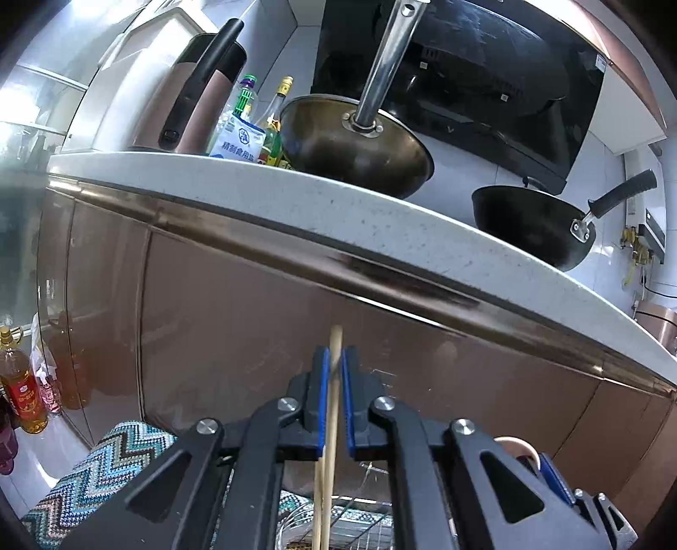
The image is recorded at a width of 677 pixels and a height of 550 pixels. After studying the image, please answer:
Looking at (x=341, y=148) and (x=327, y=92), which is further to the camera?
(x=327, y=92)

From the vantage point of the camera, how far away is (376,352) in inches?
8.06

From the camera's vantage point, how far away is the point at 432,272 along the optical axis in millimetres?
186

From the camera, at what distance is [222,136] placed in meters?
0.408

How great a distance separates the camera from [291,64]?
719 mm

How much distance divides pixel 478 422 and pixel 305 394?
20.7 cm

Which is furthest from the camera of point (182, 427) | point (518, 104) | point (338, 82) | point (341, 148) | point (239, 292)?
point (338, 82)

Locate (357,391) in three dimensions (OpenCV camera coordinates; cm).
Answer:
(0.9, 4.2, 9.6)

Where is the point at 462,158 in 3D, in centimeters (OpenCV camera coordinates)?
(40.4, -40.0, 68.5)

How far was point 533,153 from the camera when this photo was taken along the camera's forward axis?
557 mm

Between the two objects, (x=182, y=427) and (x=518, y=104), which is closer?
(x=182, y=427)

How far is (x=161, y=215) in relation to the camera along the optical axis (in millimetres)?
222

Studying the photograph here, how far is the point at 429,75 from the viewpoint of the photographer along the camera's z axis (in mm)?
512

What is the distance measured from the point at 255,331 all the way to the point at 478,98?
0.803 m

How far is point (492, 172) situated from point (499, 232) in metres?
0.391

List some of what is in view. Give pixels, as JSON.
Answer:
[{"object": "wire rack", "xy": [363, 522]}]

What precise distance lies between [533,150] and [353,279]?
2.667ft

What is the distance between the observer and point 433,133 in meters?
0.660
